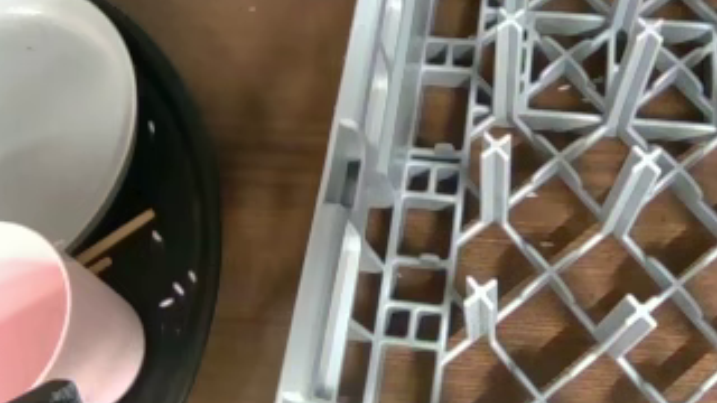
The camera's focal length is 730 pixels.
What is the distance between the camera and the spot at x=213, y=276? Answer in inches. Estimated at 13.8 inches.
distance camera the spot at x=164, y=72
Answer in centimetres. It's 38.5 centimetres away.
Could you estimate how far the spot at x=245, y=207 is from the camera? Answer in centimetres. Roughly 37.3 centimetres from the viewpoint.
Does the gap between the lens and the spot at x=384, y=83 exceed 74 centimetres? No.
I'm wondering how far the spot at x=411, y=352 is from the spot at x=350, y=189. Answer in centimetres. It's about 9.8 centimetres.
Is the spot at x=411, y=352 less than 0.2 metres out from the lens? No.
